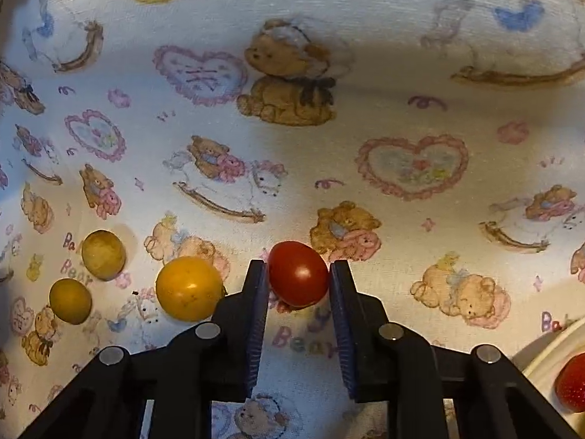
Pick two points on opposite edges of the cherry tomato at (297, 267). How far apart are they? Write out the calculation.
True size: about 2.7 cm
Opposite edges: (297, 242), (297, 307)
Apparent size = 307 - 242 = 65 px
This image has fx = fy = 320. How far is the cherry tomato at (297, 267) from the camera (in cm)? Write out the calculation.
Depth = focal length * true size / apparent size = 320 * 2.7 / 65 = 13.3 cm
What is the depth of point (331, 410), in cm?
10.4
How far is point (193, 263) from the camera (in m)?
0.12
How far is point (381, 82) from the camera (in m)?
0.08
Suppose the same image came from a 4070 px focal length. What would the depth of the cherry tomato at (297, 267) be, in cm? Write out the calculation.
Depth = focal length * true size / apparent size = 4070 * 2.7 / 65 = 169.1 cm
